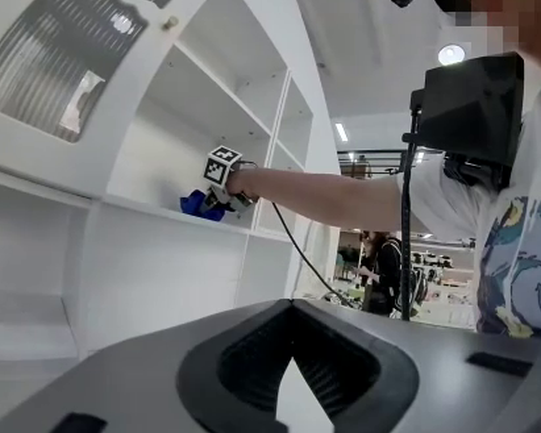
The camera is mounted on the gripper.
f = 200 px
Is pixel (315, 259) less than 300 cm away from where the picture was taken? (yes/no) yes
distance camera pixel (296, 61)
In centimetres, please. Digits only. 120.0
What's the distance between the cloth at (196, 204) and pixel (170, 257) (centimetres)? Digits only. 22.6
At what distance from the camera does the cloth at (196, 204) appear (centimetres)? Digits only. 55.4
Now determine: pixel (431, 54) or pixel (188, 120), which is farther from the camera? pixel (431, 54)
